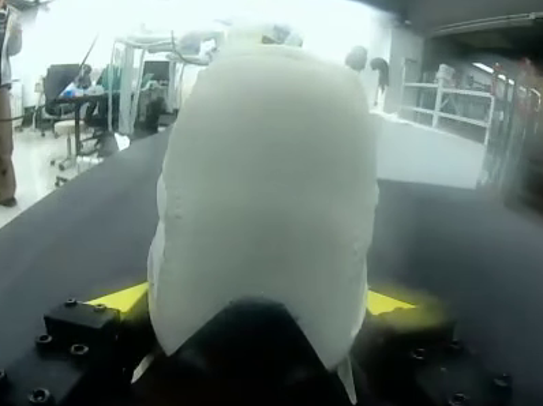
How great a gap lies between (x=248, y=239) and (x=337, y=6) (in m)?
5.328

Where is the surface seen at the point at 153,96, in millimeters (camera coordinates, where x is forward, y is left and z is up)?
(3827, 1753, 1585)

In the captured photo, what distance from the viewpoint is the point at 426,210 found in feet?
1.111

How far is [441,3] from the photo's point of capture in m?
3.212

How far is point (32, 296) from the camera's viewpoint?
11.3 cm

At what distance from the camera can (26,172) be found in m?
2.092

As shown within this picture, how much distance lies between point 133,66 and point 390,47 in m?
4.536

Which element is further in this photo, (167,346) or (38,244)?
(38,244)

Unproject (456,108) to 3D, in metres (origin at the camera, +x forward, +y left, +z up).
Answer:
(3.412, -2.725, 1.320)

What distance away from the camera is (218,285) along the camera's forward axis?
7.1cm

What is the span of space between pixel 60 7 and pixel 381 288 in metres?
5.910

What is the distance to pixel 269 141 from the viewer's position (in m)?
0.069

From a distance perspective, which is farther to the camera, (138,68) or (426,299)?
(138,68)

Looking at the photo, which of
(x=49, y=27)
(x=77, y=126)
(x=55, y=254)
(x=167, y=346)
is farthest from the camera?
(x=49, y=27)

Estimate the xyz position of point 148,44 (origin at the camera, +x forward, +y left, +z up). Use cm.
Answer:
(163.7, 84.5, 109.1)

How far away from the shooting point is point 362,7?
407.1 cm

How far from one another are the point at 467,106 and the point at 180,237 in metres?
4.481

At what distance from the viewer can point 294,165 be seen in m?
0.070

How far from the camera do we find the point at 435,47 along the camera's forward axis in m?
4.273

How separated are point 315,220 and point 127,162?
1.164 feet

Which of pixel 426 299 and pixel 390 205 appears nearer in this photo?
pixel 426 299

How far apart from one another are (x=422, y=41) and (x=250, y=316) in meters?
6.109

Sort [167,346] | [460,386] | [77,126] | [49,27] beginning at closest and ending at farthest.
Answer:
1. [460,386]
2. [167,346]
3. [77,126]
4. [49,27]
